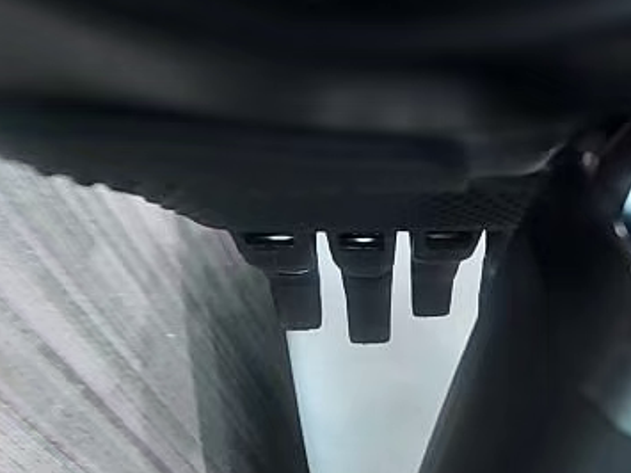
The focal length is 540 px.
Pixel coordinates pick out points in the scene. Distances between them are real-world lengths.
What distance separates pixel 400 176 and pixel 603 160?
0.085 ft

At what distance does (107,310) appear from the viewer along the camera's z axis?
502 millimetres

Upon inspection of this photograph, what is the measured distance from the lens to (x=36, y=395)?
1.398 feet

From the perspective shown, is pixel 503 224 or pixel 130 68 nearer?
pixel 130 68

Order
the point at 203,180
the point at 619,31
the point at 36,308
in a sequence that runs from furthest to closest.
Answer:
the point at 36,308 → the point at 203,180 → the point at 619,31

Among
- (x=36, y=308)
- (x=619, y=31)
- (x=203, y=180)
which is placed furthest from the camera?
(x=36, y=308)

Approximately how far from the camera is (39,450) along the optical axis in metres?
0.418

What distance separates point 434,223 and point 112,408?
0.460 m

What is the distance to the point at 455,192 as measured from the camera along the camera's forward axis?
3.41 inches

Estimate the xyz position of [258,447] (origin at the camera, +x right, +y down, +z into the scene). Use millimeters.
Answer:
(-69, 262, 678)

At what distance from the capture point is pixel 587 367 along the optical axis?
4.9 cm

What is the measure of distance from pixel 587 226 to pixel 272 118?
3.8 centimetres

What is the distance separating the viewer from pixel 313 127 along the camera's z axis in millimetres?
66

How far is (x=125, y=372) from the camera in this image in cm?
50.5

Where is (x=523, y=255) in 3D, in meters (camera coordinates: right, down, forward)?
(0.025, 0.002, 0.062)

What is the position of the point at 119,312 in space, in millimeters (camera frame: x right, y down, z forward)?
(-165, 68, 515)

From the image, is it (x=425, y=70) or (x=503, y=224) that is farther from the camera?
(x=503, y=224)

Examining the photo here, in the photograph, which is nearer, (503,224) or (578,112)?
(578,112)

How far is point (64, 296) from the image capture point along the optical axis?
0.465 meters

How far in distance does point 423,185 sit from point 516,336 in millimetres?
27

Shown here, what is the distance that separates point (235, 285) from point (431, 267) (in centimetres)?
57.2

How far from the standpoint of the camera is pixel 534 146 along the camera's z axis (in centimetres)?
6.6
